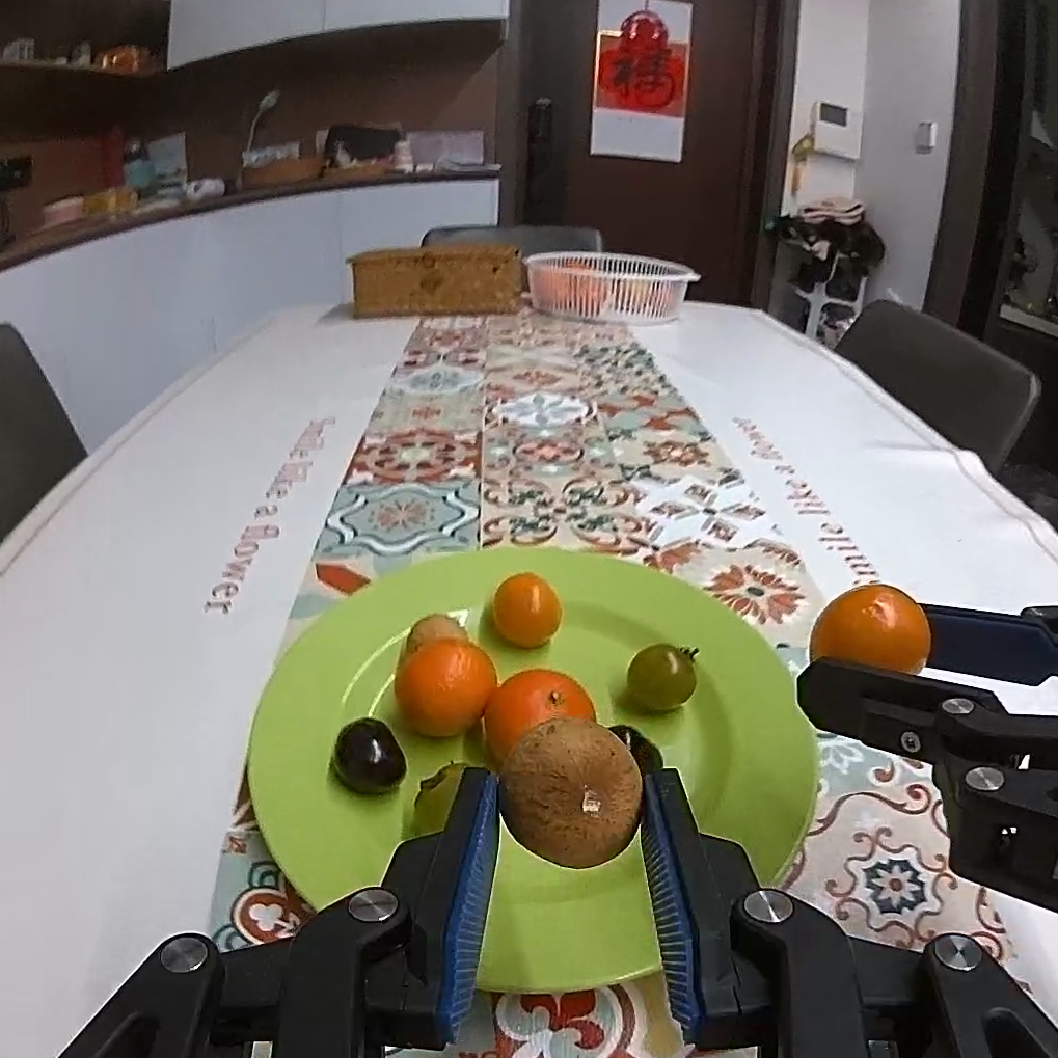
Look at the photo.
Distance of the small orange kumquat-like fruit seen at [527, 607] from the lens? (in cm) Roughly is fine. 28 cm.
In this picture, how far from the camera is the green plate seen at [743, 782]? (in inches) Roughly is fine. 9 in.
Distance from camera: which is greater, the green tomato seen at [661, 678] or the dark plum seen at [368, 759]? The green tomato.
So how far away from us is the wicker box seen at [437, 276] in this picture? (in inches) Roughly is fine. 32 in.
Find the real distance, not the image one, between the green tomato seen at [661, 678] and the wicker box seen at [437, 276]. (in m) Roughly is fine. 0.81 m.
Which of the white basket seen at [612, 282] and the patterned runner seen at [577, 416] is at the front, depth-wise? The patterned runner.
